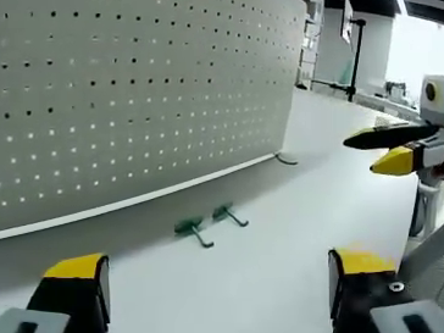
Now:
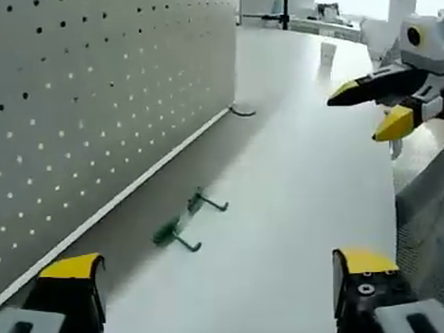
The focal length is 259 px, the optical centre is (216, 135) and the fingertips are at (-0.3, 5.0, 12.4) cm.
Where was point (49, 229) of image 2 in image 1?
[76, 196]
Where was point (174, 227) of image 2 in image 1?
[196, 225]
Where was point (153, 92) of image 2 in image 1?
[210, 117]
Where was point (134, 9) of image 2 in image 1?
[210, 45]
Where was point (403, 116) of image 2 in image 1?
[401, 153]
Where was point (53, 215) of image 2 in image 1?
[83, 186]
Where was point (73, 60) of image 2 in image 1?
[152, 70]
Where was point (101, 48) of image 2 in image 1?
[176, 69]
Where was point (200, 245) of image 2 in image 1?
[213, 244]
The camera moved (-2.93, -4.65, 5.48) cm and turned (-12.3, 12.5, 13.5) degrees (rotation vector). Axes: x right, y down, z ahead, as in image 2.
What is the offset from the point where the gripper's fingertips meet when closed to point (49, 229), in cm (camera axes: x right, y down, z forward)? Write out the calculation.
Same point in image 1: (76, 196)
Lens distortion: too large to triangulate
Estimated depth ≈ 22.7 cm
Right of the camera ≈ -18.3 cm
Down from the camera ≈ 10.3 cm
From the fingertips = (right, down, depth) - fingertips = (-18.3, 10.3, 22.7) - (-0.3, 5.0, 12.4) = (-18.0, 5.3, 10.3) cm
If I closed now, would that point be between the fingertips? no
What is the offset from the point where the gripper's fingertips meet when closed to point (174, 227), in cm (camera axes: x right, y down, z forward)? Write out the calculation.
Same point in image 1: (196, 225)
Lens distortion: small
Corrected for the turn = (196, 225) rotated by (12.3, -12.5, -13.5) degrees = (155, 177)
Disparity in y = 177 - 227 = -50 px
Pixels from centre = 177 - 135 = 42 px
Depth = (focal length * move down - pixels from centre * move ahead) / disparity = (259 * (-4.65) - 42 * 5.48) / (-50) = (-1204.35 - 230.16) / (-50) = -1434.51 / (-50) = 28.7 cm
Right of the camera ≈ -4.8 cm
Down from the camera ≈ 10.7 cm
From the fingertips = (right, down, depth) - fingertips = (-4.8, 10.7, 28.7) - (-0.3, 5.0, 12.4) = (-4.5, 5.7, 16.3) cm
If I closed now, would that point be between the fingertips? no
